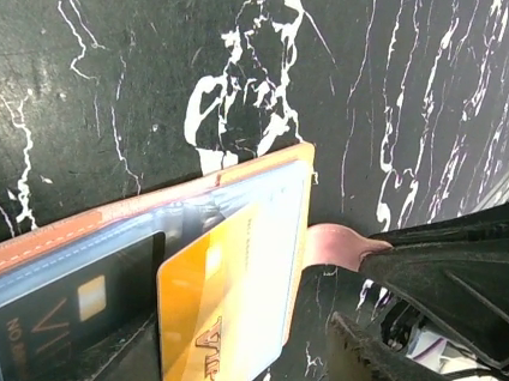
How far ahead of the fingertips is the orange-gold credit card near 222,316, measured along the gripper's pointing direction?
0.008 metres
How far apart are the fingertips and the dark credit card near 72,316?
0.054 metres
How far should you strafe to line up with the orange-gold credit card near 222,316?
0.007 metres left
